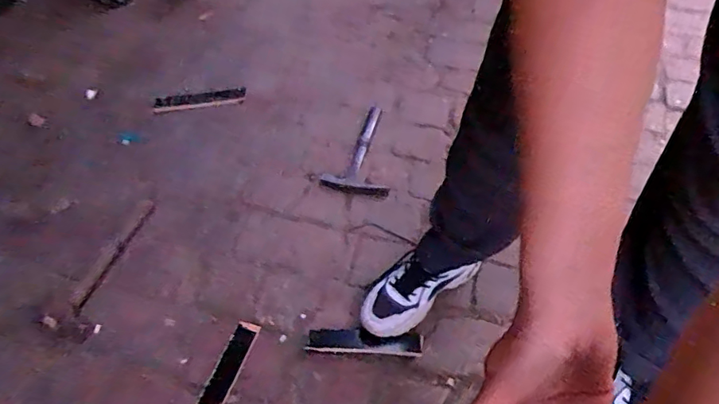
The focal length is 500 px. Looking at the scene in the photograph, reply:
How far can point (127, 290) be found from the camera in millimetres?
992

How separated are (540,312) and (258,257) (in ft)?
2.480

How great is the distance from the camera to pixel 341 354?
89.3cm

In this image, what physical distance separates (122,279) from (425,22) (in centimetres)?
107.1

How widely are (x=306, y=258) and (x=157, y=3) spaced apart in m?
1.061

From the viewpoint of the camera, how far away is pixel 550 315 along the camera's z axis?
0.306 meters

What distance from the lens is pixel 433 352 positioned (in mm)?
883

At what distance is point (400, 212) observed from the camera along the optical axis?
1.074 metres

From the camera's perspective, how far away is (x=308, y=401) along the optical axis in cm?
84.9

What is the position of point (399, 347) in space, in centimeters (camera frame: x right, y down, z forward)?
(7.2, 26.0, 89.1)

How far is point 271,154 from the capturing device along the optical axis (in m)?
1.161

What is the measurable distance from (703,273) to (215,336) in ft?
2.485

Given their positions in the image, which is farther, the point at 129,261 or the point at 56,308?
the point at 129,261

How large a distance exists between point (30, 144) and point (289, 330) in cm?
84.5

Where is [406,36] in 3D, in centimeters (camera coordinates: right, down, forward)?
(13.3, -47.5, 143.5)

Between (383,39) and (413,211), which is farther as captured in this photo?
(383,39)

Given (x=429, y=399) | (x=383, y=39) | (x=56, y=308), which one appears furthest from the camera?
(x=383, y=39)

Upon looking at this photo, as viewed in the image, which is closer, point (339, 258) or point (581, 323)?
point (581, 323)

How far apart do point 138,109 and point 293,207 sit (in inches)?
24.42

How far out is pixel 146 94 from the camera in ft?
4.695

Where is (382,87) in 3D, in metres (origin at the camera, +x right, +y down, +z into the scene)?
(0.059, -0.298, 1.298)

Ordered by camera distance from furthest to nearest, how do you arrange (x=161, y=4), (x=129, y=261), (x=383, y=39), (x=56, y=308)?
(x=161, y=4) > (x=383, y=39) > (x=129, y=261) > (x=56, y=308)

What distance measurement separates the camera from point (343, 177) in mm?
1128
